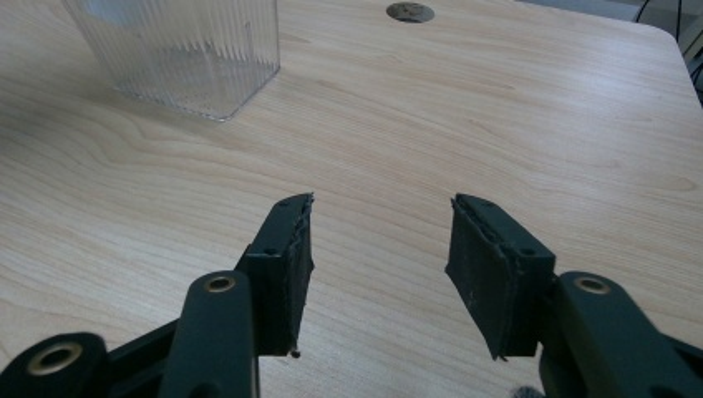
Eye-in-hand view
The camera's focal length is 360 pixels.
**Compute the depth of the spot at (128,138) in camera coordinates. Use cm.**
22.9cm

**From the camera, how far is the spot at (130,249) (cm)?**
17.6cm

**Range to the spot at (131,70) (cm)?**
23.9cm

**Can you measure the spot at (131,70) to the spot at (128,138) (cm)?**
4.8cm

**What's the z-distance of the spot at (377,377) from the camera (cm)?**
14.2cm

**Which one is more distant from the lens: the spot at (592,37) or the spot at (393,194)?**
the spot at (592,37)

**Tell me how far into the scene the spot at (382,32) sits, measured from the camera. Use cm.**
33.4cm

